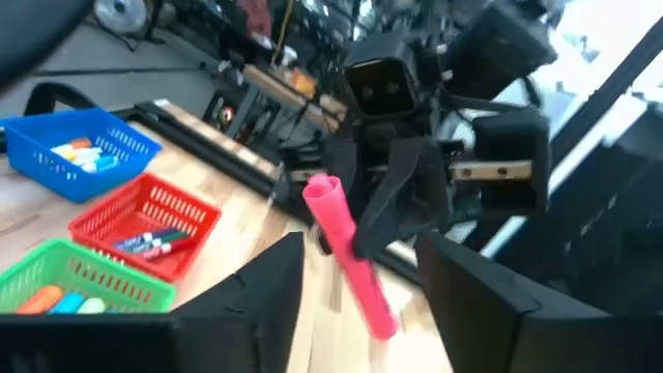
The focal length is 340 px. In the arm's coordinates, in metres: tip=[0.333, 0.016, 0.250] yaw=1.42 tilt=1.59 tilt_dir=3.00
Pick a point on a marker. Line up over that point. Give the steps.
Marker: at (347, 254)
Spot straight below the gripper: below the picture
Gap right in the picture: about 0.014 m
Gap up in the picture: about 0.056 m
Picture right, in the arm's axes = (cos(yaw), sin(yaw)) = (cos(1.42), sin(1.42)) = (0.150, 0.989)
Picture up, in the arm's axes = (-sin(yaw), cos(yaw)) = (-0.989, 0.150)
Move = gap right * picture right + gap up * picture up = 0.014 * (0.150, 0.989) + 0.056 * (-0.989, 0.150) = (-0.053, 0.022) m
New position = tip + move = (0.333, 0.016) + (-0.053, 0.022) = (0.280, 0.038) m
Distance to move = sqrt((-0.053)^2 + 0.022^2) = 0.057 m
Already lined up (within 0.02 m)? 0.057 >= 0.02, so no
